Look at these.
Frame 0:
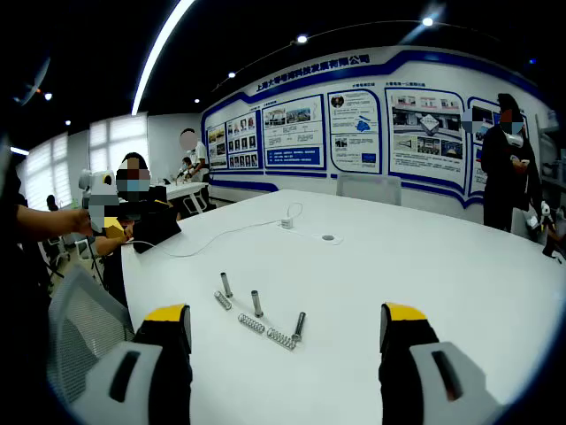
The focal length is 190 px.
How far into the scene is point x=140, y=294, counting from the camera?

The depth is 0.328 m.

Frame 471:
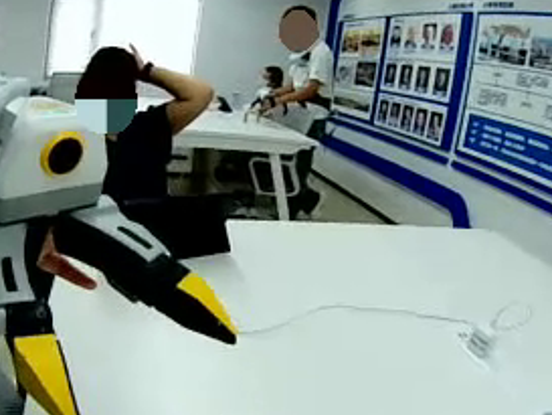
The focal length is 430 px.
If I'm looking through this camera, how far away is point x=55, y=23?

I'd say 3.893 m.

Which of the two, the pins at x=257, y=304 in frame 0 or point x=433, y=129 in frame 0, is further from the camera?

Point x=433, y=129 in frame 0 is further away.

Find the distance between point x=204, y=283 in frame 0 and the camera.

About 0.395 m from the camera.

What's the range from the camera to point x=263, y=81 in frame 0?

2.543 m from the camera.

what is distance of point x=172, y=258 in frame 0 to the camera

Depth: 0.505 m.

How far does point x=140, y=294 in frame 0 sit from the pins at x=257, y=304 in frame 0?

I'd say 0.316 m.

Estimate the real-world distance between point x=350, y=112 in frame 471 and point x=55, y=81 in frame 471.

Around 2.884 m, point to point.

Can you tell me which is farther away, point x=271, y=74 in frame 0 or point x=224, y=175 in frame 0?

Point x=224, y=175 in frame 0 sits farther back.

